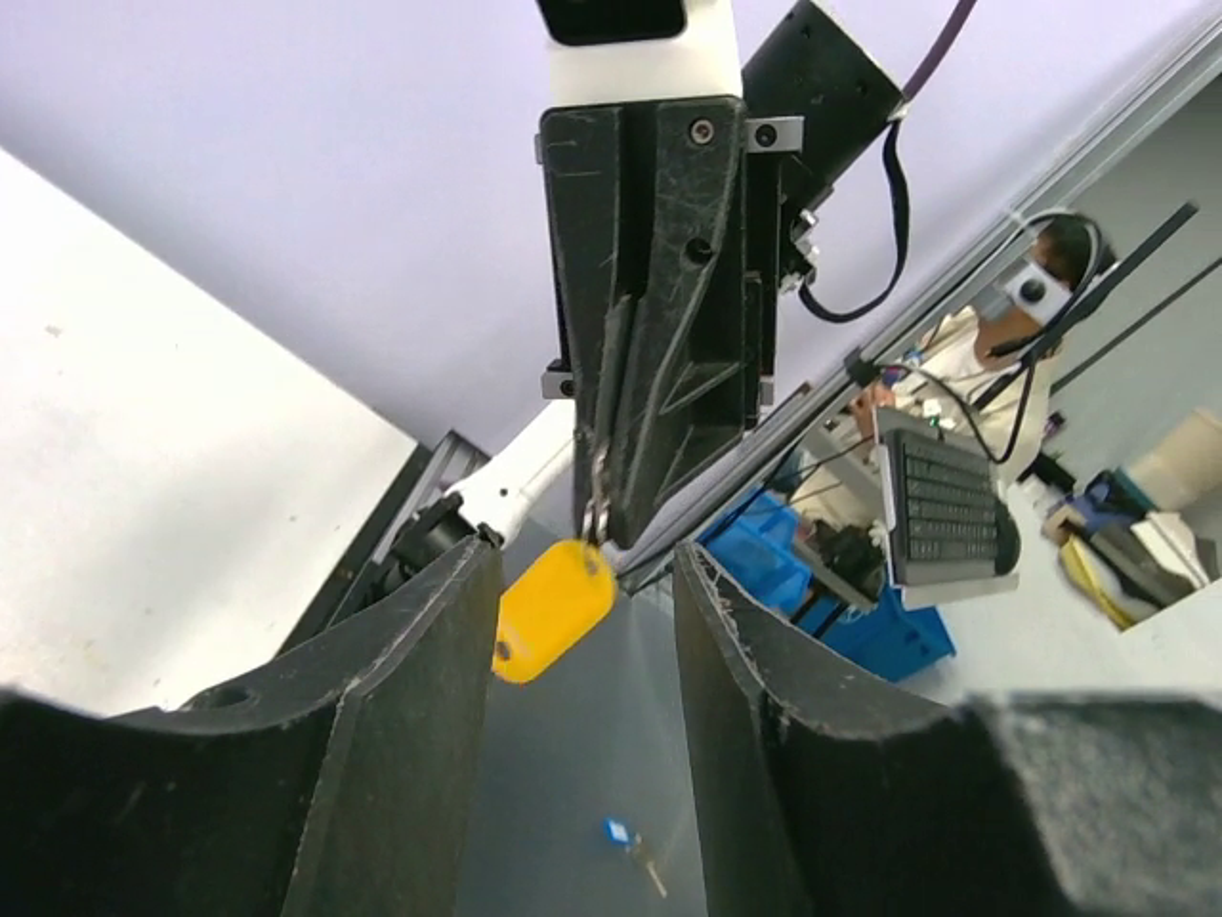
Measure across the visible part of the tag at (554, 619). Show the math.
True size ≈ 2.2 cm
Edge pixels: (515, 580), (577, 642)
Size in the image = sqrt((577 - 515)^2 + (642 - 580)^2) = 88 px
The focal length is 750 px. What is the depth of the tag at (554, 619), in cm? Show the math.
Depth = focal length * true size / size in the image = 750 * 2.2 / 88 = 18.8 cm
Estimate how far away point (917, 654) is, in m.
2.655
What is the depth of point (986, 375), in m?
0.660
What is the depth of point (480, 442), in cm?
93.6
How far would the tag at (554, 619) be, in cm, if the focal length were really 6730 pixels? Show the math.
Depth = focal length * true size / size in the image = 6730 * 2.2 / 88 = 168.3 cm
